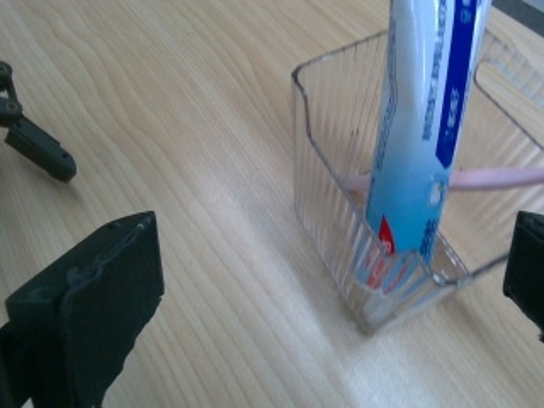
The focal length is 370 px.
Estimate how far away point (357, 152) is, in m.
0.238
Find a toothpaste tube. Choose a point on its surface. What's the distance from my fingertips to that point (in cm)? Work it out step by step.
Where the fingertips would meet: pixel (329, 225), depth ≈ 11.2 cm
Toothpaste tube: pixel (437, 26), depth ≈ 14.4 cm
Forward = object depth - fingertip depth = 14.4 - 11.2 = 3.2 cm
Right of the fingertips ≈ 4.5 cm
Down from the fingertips ≈ -7.6 cm
Distance = √(forward² + right² + down²) = √(3.2² + 4.5² + (-7.6)²) = 9.4 cm
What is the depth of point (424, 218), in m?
0.167
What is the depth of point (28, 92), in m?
0.288
